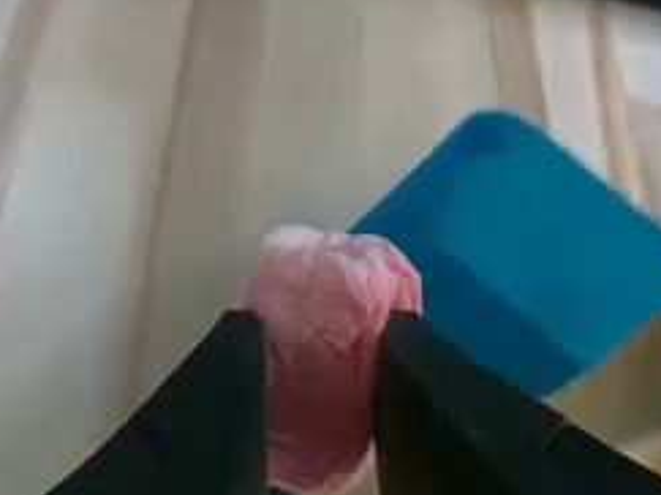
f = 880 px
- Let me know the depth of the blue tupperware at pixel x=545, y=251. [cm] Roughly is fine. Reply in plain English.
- The z-distance from the camera to the blue tupperware at pixel x=545, y=251 is 32 cm.
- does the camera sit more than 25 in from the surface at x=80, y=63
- Nope.
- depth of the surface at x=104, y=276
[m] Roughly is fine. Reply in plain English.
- The surface at x=104, y=276 appears at a camera distance of 0.30 m.
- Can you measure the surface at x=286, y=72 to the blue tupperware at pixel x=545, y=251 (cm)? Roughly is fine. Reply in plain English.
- The distance of the surface at x=286, y=72 from the blue tupperware at pixel x=545, y=251 is about 13 cm.
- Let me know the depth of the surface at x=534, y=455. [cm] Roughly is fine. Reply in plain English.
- The surface at x=534, y=455 sits 7 cm from the camera.
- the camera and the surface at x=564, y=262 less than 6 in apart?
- Nope.
